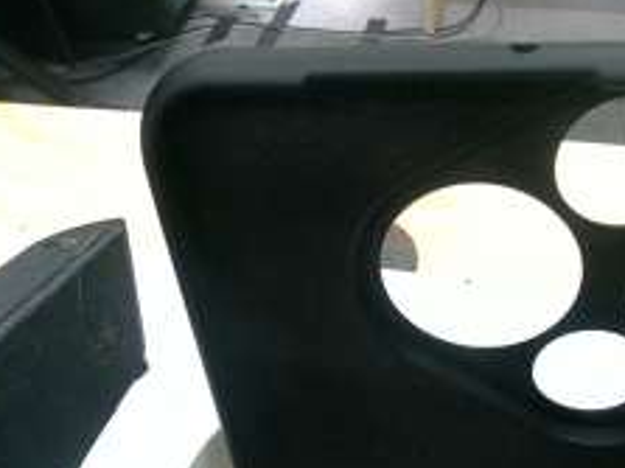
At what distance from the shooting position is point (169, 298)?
10.02 inches

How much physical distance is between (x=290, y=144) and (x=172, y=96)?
15 millimetres

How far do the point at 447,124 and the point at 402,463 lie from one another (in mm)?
48

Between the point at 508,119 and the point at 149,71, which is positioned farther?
the point at 149,71

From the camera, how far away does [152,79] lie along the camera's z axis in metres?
1.484

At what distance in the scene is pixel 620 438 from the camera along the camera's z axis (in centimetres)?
8.9

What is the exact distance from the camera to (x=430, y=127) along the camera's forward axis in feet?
0.201

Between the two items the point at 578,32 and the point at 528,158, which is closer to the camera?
the point at 528,158

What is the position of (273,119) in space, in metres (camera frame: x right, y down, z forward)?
(-0.004, -0.013, 0.068)

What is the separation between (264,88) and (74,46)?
1.620m

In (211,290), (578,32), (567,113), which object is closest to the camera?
(567,113)

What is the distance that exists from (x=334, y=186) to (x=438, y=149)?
1.2cm

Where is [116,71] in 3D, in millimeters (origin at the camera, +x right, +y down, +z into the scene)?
(-466, -390, 1534)

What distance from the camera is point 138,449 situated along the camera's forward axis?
215 millimetres

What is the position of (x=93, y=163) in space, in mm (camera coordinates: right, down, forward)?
(-118, -38, 348)

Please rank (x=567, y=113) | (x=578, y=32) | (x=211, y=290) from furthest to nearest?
1. (x=578, y=32)
2. (x=211, y=290)
3. (x=567, y=113)

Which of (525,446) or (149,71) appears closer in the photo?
(525,446)

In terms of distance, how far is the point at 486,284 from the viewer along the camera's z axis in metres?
0.227

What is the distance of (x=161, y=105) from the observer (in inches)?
3.03

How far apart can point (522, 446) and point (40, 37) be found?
1493 millimetres

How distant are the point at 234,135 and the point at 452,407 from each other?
0.163ft

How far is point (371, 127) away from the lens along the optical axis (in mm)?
62

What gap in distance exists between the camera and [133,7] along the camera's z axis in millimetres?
1444
